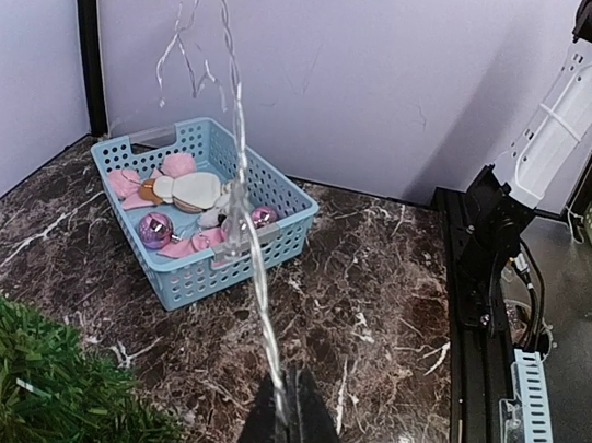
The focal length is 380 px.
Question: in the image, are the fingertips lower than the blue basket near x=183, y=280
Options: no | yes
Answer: yes

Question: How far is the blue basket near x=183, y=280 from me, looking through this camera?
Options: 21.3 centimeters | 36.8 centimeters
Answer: 36.8 centimeters

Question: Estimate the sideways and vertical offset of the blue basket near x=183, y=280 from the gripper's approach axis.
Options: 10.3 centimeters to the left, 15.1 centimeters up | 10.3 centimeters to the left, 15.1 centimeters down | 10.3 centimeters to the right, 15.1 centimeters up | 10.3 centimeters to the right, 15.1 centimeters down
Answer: 10.3 centimeters to the left, 15.1 centimeters down

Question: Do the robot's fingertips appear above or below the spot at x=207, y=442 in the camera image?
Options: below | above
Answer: above

